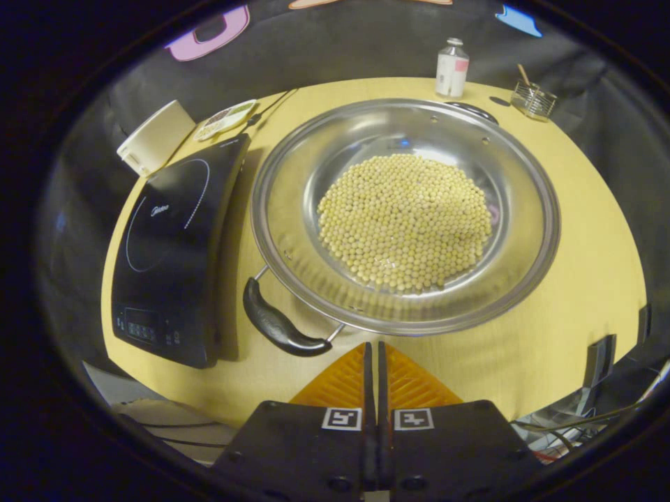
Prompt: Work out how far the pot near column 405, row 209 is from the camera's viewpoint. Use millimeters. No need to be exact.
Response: 222

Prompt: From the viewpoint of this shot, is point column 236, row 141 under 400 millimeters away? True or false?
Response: true

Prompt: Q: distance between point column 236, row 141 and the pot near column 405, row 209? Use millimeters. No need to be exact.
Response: 276

